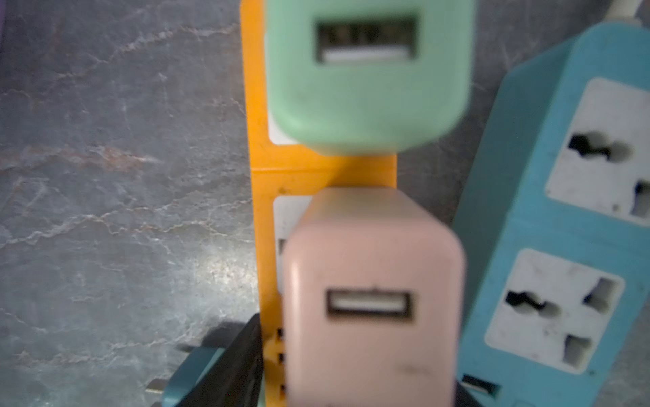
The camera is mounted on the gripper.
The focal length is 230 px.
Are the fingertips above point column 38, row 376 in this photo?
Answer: Yes.
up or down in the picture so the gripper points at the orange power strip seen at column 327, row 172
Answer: Up, in its own frame.
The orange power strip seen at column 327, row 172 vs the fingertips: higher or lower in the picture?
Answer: The orange power strip seen at column 327, row 172 is higher in the picture.
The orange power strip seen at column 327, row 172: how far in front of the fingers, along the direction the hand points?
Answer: Approx. 0.9 cm.
